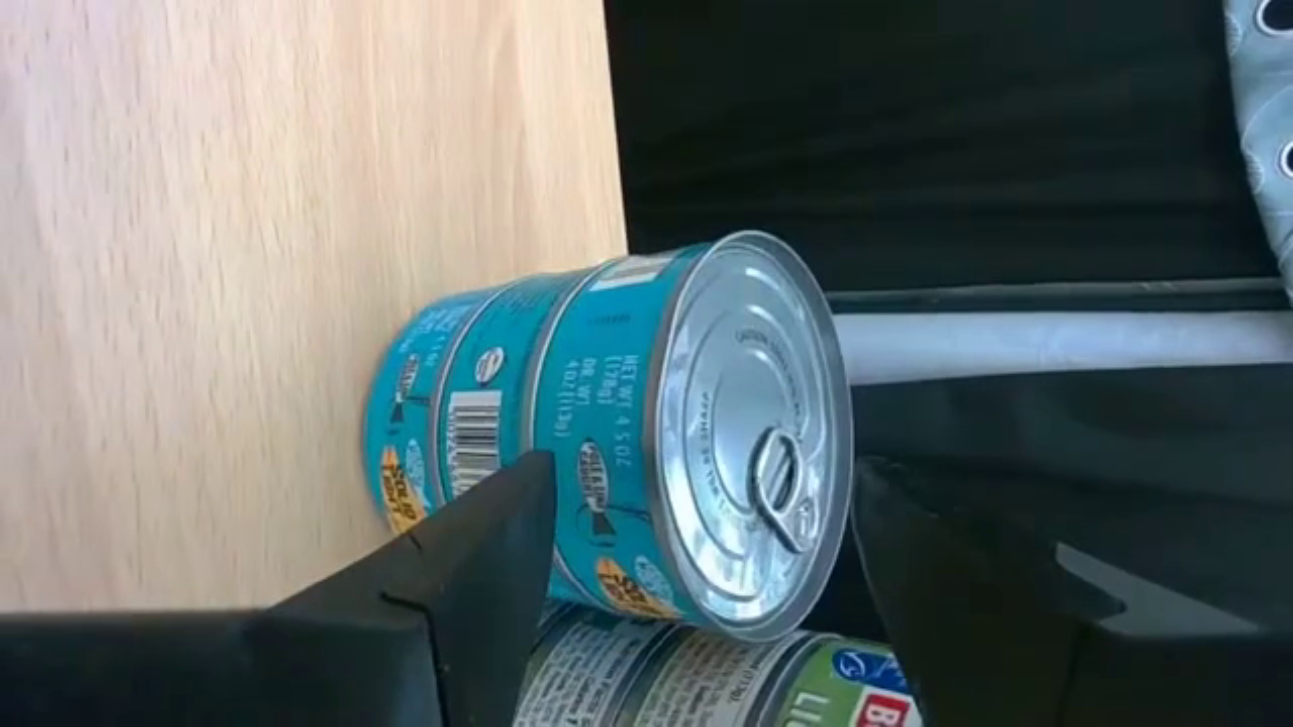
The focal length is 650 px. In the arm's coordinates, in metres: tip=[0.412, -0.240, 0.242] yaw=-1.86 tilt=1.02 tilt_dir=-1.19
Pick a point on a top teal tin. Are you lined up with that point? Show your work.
Top teal tin: at (687, 437)
Spot straight below the gripper: (678, 477)
Offset right in the picture ≈ 0.002 m
Offset up in the picture ≈ 0.007 m
Picture right, in the arm's axes = (cos(yaw), sin(yaw)) = (cos(-1.86), sin(-1.86)) = (-0.285, -0.958)
Picture up, in the arm's axes = (-sin(yaw), cos(yaw)) = (0.958, -0.285)
Move = offset right * picture right + offset up * picture up = 0.002 * (-0.285, -0.958) + 0.007 * (0.958, -0.285) = (0.006, -0.004) m
Target = tip + move = (0.412, -0.240) + (0.006, -0.004) = (0.418, -0.244) m
Distance to move = sqrt(0.006^2 + (-0.004)^2) = 0.007 m
Lined up (within 0.02 m)? 0.007 < 0.02, so yes
